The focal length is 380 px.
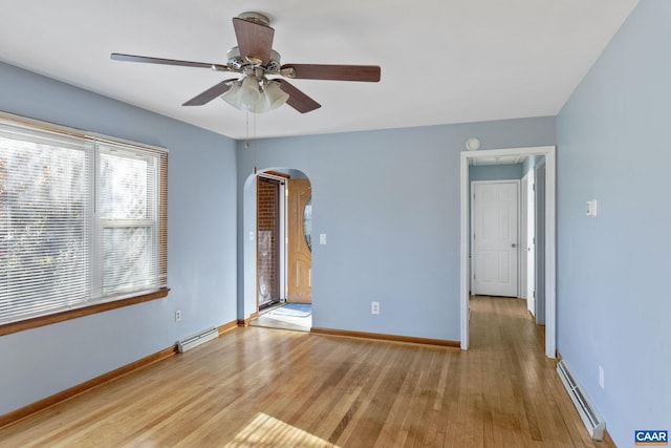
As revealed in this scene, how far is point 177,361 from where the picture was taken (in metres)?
3.65

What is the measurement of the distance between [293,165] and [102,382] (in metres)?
2.91

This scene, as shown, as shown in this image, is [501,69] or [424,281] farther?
[424,281]

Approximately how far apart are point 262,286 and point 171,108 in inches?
121

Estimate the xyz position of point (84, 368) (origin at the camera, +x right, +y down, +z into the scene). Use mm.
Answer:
(-1963, 1131, 2957)

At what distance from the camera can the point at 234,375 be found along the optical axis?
130 inches

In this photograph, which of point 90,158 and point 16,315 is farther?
point 90,158

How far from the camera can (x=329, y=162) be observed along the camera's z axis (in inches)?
177

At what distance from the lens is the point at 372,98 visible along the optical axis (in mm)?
3180

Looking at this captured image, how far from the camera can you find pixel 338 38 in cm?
214

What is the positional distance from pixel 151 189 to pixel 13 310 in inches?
57.5

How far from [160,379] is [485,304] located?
477cm

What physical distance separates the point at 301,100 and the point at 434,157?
209cm

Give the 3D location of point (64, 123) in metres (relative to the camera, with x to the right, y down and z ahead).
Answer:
(-2.03, -0.75, 2.83)

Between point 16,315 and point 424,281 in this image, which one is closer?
point 16,315

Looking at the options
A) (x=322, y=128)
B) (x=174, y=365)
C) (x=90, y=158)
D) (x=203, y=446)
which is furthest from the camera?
(x=322, y=128)

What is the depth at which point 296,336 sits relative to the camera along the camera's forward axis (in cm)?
445

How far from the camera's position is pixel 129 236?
3.38m

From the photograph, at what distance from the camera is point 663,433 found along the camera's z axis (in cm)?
159

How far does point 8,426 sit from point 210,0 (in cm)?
289

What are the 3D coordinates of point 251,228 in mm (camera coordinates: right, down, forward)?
(-1126, 56, 5047)

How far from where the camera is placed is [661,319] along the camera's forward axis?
1598mm

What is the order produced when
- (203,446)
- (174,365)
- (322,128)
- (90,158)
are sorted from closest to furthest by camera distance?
(203,446), (90,158), (174,365), (322,128)
